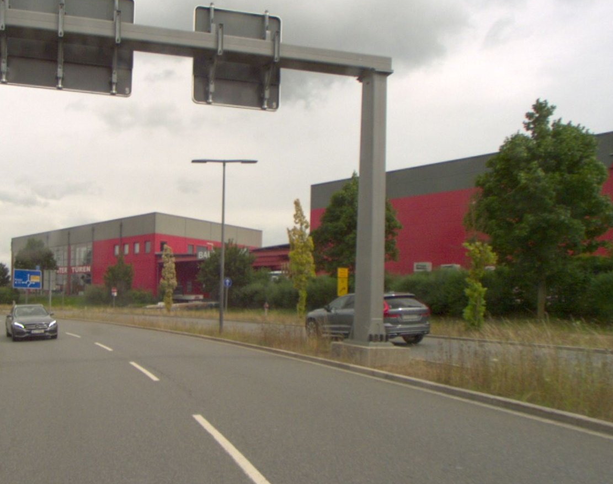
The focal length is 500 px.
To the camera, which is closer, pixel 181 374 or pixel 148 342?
pixel 181 374

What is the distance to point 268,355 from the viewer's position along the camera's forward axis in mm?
13496

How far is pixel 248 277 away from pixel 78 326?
2089 cm

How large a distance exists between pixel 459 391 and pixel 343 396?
1635 mm

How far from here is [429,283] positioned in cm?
3089

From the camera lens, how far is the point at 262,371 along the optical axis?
10.9 meters

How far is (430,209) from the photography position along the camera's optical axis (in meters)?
44.4

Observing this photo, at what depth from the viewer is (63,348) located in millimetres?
15705

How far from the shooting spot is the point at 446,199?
144ft

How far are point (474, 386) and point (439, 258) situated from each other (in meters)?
35.6

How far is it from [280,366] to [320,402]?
3714 millimetres

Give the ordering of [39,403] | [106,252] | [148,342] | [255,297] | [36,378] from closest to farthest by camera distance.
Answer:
[39,403], [36,378], [148,342], [255,297], [106,252]

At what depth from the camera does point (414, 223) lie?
4488 cm

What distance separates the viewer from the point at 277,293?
40842 mm

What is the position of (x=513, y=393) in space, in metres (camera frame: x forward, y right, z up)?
(8.43, 2.86, -2.28)

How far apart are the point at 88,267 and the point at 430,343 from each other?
6419 centimetres

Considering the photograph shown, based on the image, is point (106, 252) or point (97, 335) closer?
point (97, 335)

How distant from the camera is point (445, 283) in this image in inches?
1201

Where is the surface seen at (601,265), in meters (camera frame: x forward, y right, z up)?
(27.93, 12.47, -1.36)

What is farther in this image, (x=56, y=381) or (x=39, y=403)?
(x=56, y=381)

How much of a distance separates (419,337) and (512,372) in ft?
18.2

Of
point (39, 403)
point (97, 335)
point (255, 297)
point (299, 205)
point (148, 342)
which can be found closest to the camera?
point (39, 403)

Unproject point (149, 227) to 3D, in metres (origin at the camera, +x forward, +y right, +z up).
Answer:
(62.17, -20.09, 2.12)
